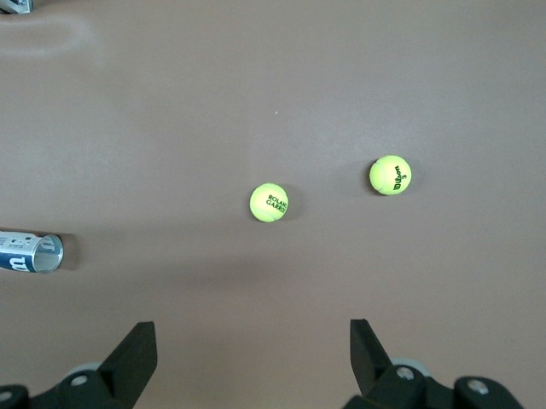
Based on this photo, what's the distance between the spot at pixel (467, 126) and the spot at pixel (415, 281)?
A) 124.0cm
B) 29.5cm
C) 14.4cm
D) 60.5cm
B
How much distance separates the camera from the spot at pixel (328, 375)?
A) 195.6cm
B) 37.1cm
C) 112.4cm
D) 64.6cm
D
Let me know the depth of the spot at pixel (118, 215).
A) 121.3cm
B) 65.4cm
B
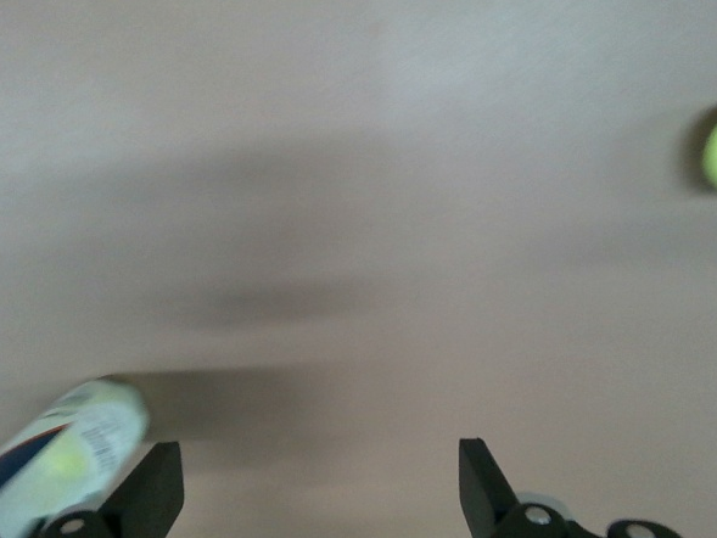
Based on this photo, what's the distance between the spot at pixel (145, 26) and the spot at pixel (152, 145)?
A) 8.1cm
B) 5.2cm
A
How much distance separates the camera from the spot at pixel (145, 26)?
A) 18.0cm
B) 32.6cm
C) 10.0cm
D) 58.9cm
B
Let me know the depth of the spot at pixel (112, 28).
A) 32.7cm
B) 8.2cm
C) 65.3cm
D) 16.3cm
A
